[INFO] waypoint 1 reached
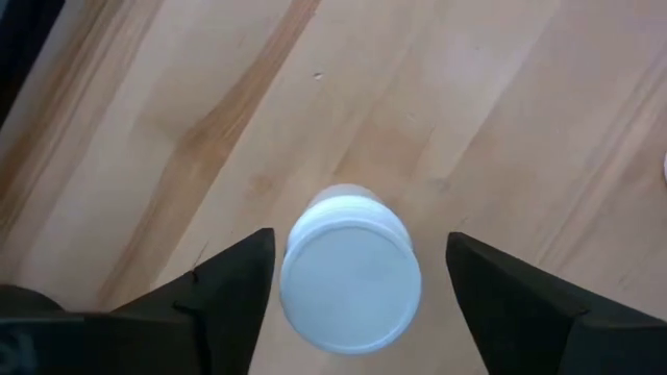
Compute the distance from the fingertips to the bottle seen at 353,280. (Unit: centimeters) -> 2.5 cm from the fingertips.
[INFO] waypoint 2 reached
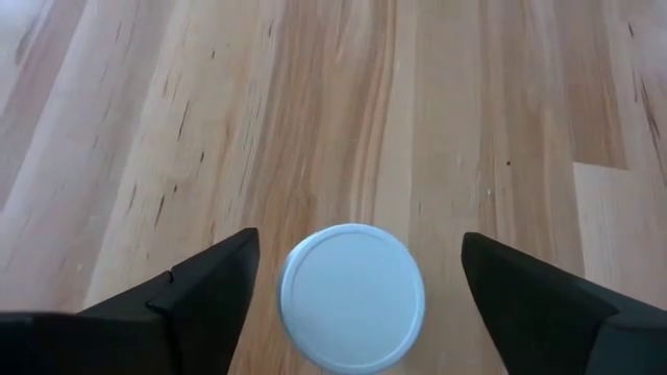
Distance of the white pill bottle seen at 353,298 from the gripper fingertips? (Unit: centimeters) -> Close to 3.1 cm.
